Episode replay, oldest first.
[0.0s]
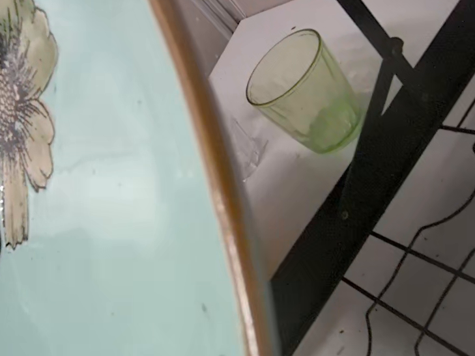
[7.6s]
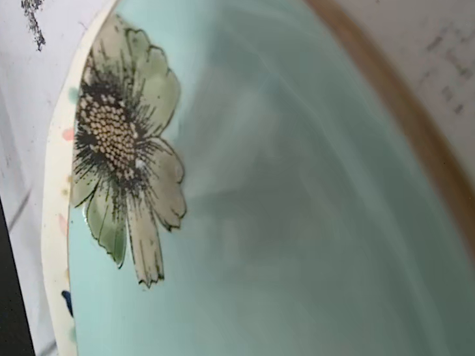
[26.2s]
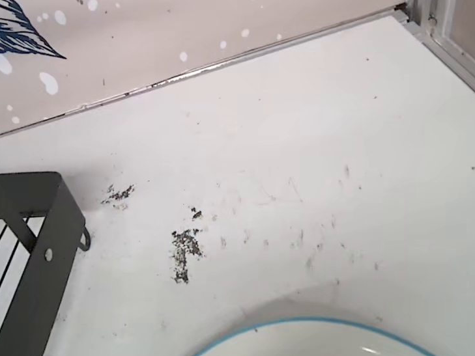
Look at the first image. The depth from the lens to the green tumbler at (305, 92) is 0.38 meters.
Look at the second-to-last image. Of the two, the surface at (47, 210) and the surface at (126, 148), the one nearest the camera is the surface at (126, 148).
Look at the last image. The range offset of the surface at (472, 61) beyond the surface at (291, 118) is 0.09 meters.
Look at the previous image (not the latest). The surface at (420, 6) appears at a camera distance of 0.11 meters.
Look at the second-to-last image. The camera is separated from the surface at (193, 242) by 0.15 meters.
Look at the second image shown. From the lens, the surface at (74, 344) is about 0.21 meters away.
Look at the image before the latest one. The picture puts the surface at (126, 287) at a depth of 0.18 meters.
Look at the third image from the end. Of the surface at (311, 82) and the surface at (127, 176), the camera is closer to the surface at (127, 176).
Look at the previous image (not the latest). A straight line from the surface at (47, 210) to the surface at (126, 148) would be 0.09 meters long.
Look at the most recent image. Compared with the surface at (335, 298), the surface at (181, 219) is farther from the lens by 0.06 meters.
